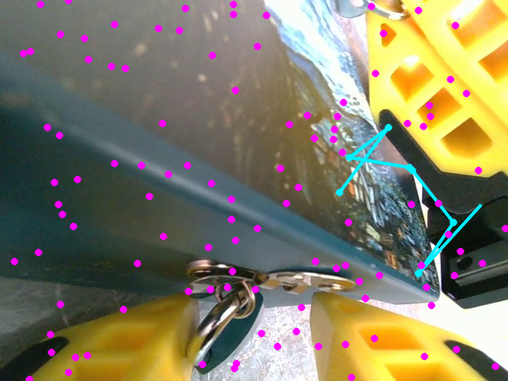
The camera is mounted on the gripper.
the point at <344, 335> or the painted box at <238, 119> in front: painted box at <238, 119>
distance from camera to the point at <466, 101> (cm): 8.0
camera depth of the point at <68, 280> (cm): 7.9
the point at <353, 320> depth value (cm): 7.2
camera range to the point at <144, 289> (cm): 9.0
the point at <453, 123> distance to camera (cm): 8.4
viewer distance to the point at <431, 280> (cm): 9.4
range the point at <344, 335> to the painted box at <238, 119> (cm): 5.0
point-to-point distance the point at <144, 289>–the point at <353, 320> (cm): 5.7
